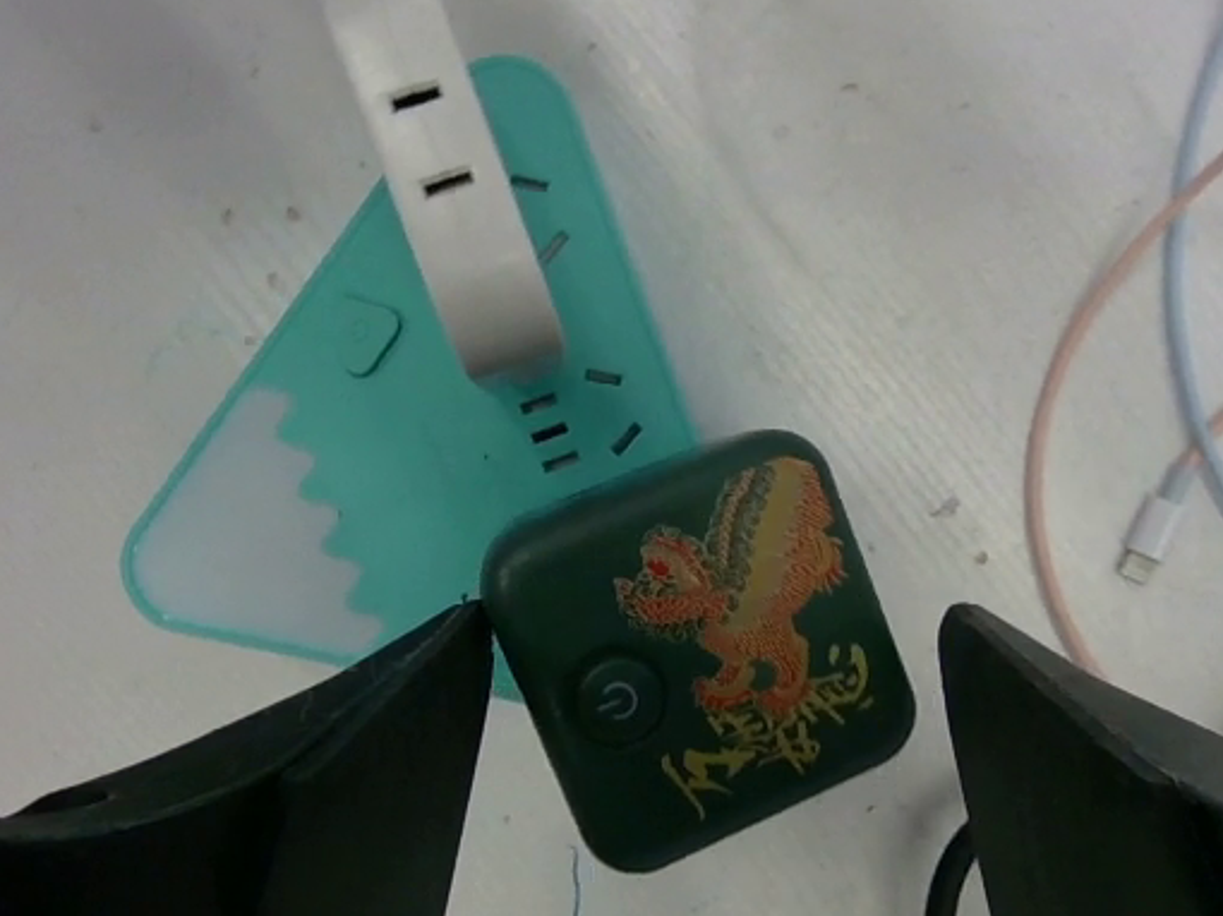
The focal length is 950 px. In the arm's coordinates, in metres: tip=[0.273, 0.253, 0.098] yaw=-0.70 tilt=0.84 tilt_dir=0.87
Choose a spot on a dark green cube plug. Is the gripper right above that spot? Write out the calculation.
Dark green cube plug: pixel (691, 624)
Going straight down, the gripper lands at: (715, 627)
Gap right in the image ≈ -0.003 m
Gap up in the image ≈ 0.002 m
Image right, in the arm's axes = (cos(yaw), sin(yaw)) = (cos(-0.70), sin(-0.70)) = (0.765, -0.644)
Image up, in the arm's axes = (-sin(yaw), cos(yaw)) = (0.644, 0.765)
Move = gap right * image right + gap up * image up = -0.003 * (0.765, -0.644) + 0.002 * (0.644, 0.765) = (-0.001, 0.003) m
New position = tip + move = (0.273, 0.253) + (-0.001, 0.003) = (0.272, 0.256) m
Length of the move = sqrt((-0.001)^2 + 0.003^2) = 0.003 m
Lined up (within 0.02 m)? 0.003 < 0.02, so yes
